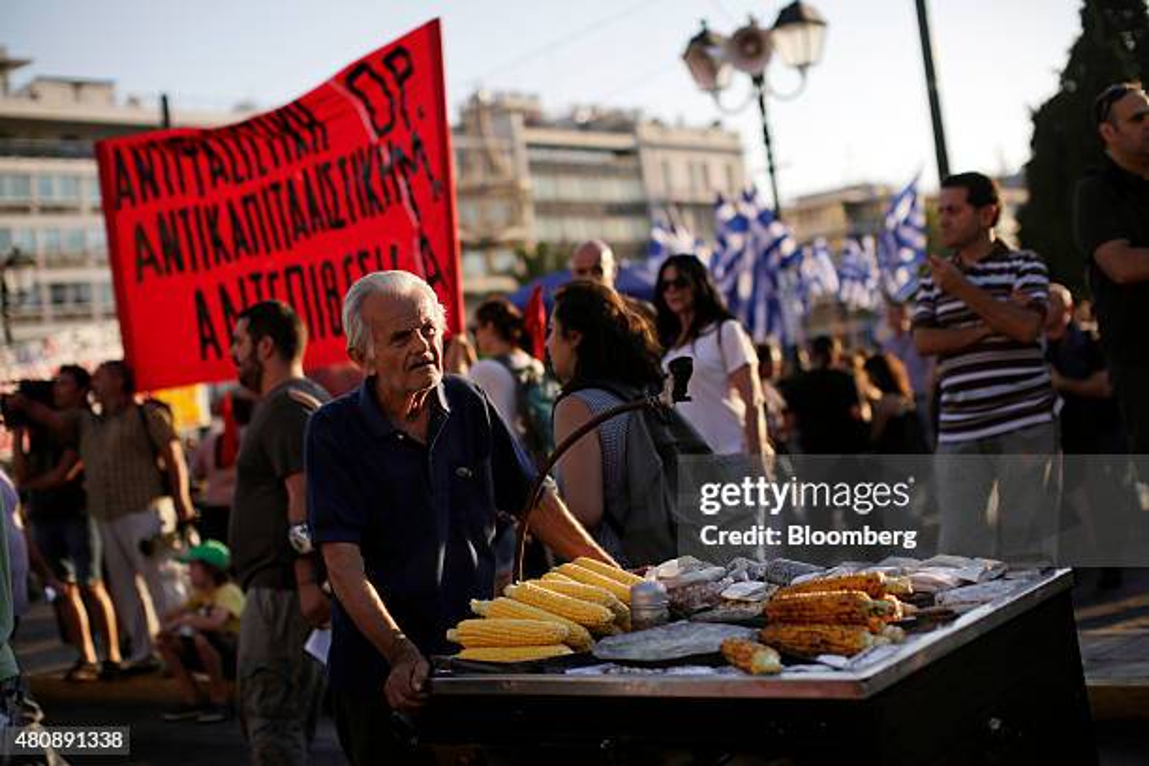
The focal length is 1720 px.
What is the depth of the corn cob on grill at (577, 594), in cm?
404.7
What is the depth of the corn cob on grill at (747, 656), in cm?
335.5
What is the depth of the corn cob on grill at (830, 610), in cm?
358.4
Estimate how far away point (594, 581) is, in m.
4.21
